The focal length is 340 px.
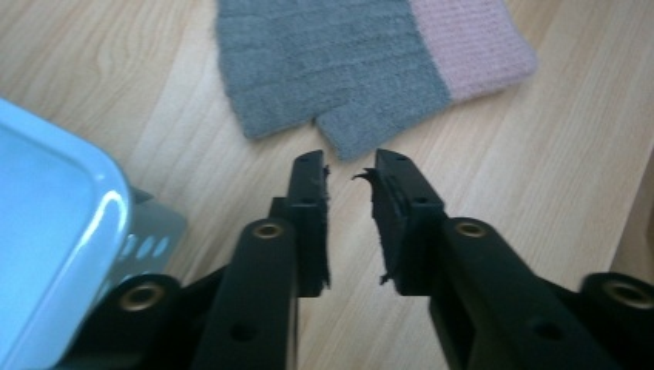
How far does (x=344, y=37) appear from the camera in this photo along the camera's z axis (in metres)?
0.179

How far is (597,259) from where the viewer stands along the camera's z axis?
171mm

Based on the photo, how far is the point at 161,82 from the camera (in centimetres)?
17.1

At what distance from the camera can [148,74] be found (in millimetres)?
171

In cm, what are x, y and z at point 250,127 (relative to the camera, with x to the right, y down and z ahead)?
(-3.7, -2.8, 16.3)

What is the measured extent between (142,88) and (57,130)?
101 millimetres

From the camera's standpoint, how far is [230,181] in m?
0.164

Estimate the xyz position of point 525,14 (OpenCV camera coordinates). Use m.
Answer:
(0.118, -0.102, 0.198)

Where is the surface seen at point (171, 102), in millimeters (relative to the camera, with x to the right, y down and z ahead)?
(-79, -42, 169)

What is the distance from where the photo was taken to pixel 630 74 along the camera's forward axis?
0.195m

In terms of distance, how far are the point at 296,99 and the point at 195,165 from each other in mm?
60

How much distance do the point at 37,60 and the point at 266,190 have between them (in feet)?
0.437

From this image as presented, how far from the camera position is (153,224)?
0.118m

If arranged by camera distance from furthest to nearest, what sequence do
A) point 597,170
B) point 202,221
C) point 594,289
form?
point 597,170
point 202,221
point 594,289

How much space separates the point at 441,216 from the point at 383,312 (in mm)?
93

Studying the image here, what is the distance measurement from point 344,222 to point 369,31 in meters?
0.104

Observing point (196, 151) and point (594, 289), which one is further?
point (196, 151)

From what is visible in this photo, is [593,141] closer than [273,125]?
No

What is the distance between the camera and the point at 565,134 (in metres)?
0.184

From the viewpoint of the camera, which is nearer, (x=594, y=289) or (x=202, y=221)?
(x=594, y=289)

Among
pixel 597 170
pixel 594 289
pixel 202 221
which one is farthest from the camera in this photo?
pixel 597 170

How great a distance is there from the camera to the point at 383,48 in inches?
7.05

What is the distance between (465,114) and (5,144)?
0.229 m
